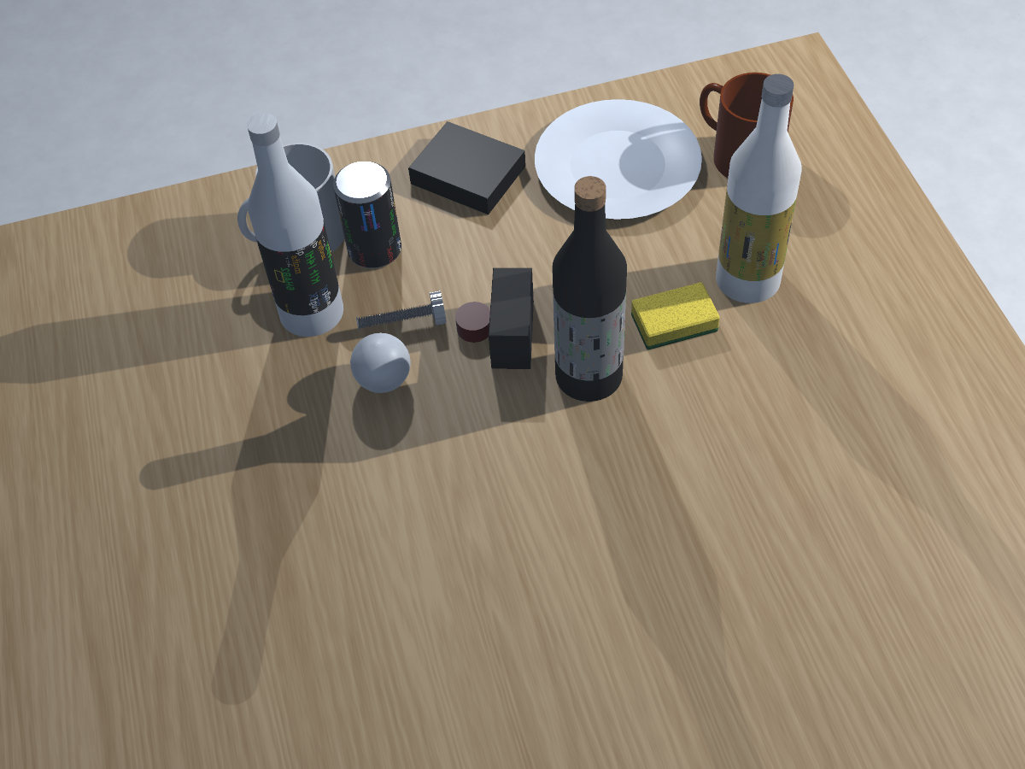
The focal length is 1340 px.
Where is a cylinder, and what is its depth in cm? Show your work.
Position in the image: (473, 321)
Opposite edges: (472, 302), (472, 342)
Apparent size = 342 − 302 = 40 px
True size ≈ 4.8 cm
Distance from the camera = focal length × true size ÷ apparent size = 1340 × 4.8 ÷ 40 = 160.8 cm
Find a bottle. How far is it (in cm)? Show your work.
Position in the image: (760, 202)
Opposite edges: (728, 182), (796, 194)
Apparent size = √((796 − 728)² + (194 − 182)²) = 69 px
True size ≈ 7.3 cm
Distance from the camera = focal length × true size ÷ apparent size = 1340 × 7.3 ÷ 69 = 141.8 cm
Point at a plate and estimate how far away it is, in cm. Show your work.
Position in the image: (620, 155)
Opposite edges: (535, 159), (701, 159)
Apparent size = 701 − 535 = 166 px
True size ≈ 20.9 cm
Distance from the camera = focal length × true size ÷ apparent size = 1340 × 20.9 ÷ 166 = 168.7 cm
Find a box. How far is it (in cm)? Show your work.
Position in the image: (467, 167)
Opposite edges: (424, 149), (511, 184)
Apparent size = √((511 − 424)² + (184 − 149)²) = 94 px
True size ≈ 12.1 cm
Distance from the camera = focal length × true size ÷ apparent size = 1340 × 12.1 ÷ 94 = 172.5 cm
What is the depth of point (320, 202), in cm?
155.8
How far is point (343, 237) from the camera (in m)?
1.641
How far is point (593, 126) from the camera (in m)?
1.726
